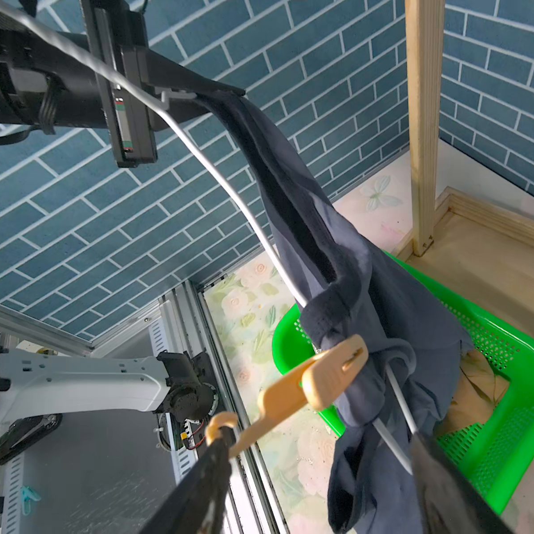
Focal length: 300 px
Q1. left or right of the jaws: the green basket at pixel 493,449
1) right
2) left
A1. 1)

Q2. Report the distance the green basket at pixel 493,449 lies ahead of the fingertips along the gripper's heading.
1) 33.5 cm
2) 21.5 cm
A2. 2)

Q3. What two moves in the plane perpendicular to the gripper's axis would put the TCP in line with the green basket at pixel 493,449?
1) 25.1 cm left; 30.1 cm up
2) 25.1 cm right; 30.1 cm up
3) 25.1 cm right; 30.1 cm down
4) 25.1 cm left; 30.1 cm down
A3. 3)

